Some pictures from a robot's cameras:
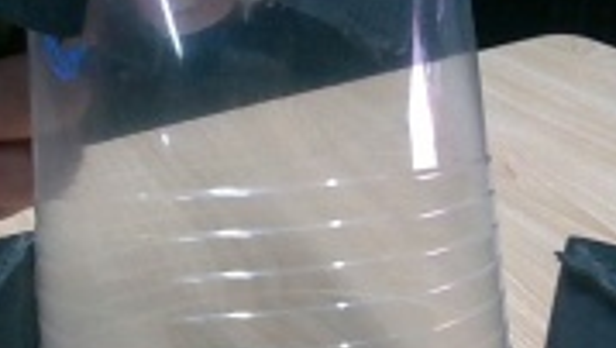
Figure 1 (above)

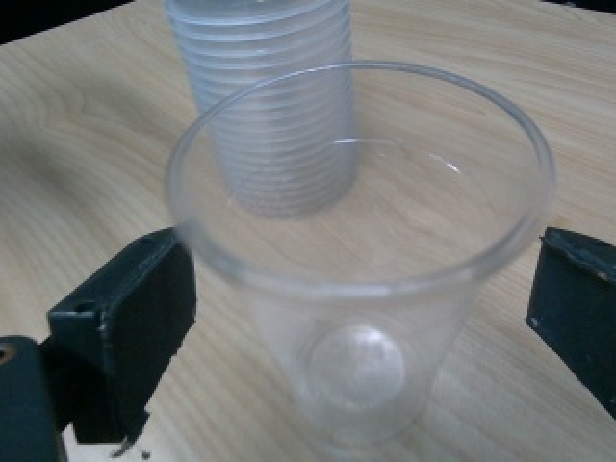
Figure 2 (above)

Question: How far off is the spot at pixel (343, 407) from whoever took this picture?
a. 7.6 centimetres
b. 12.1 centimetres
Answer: b

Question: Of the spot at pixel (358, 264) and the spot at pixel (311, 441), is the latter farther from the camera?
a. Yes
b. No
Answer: b

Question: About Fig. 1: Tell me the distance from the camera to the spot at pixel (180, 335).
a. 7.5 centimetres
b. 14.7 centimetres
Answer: a

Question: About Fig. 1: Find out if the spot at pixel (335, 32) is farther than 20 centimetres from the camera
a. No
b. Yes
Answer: a

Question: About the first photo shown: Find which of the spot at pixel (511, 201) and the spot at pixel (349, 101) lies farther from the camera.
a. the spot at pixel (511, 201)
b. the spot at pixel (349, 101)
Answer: a

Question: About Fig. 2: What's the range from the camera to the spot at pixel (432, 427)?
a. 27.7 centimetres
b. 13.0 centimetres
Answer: b

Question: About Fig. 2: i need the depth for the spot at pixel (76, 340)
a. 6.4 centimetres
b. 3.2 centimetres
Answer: a

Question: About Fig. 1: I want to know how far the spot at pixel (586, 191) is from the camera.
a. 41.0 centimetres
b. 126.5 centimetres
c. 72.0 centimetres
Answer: a

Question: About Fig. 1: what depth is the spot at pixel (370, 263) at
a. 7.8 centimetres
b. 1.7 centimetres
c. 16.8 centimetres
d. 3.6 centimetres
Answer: a

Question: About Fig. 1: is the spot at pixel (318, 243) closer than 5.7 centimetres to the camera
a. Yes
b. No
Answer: b

